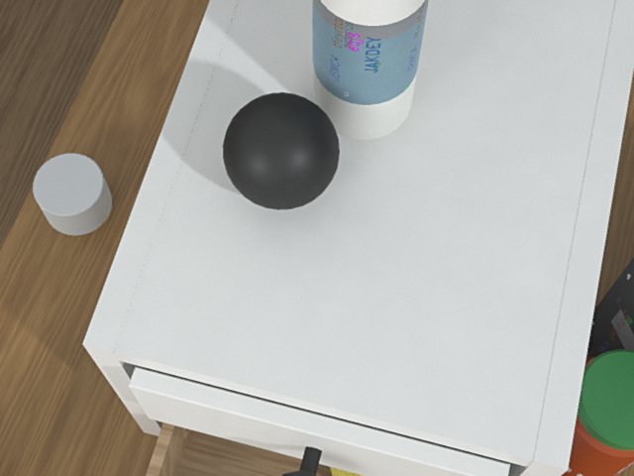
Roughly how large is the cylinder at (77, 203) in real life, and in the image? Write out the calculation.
True span ≈ 6.5 cm
Endpoints: (54, 157), (91, 231)
Apparent span = √((91 - 54)² + (231 - 157)²) = 83 px
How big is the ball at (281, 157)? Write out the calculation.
True span ≈ 6.3 cm
Endpoints: (281, 92), (281, 209)
Apparent span = 209 - 92 = 117 px
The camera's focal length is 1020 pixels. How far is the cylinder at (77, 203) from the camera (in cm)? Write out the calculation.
Distance from the camera = focal length · true span / apparent span = 1020 · 6.5 / 83 = 79.9 cm
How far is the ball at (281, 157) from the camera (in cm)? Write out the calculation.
Distance from the camera = focal length · true span / apparent span = 1020 · 6.3 / 117 = 54.9 cm
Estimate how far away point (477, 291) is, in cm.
56.9
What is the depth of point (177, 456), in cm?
70.9
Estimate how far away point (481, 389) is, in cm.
54.6
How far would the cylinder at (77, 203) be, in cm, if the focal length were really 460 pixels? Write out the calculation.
Distance from the camera = focal length · true span / apparent span = 460 · 6.5 / 83 = 36.0 cm
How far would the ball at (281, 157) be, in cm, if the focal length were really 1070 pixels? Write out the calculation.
Distance from the camera = focal length · true span / apparent span = 1070 · 6.3 / 117 = 57.6 cm
